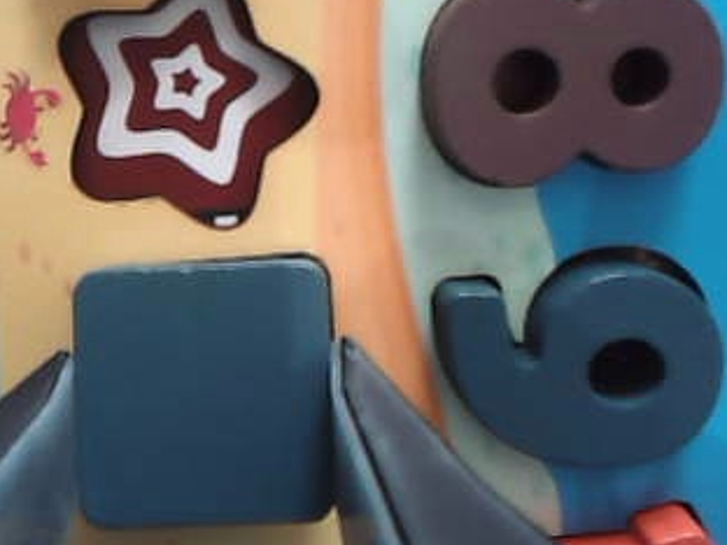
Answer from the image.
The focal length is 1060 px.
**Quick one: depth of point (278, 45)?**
13.5 centimetres

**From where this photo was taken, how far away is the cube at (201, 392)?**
12.7 centimetres

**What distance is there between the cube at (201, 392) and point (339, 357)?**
1.7 centimetres

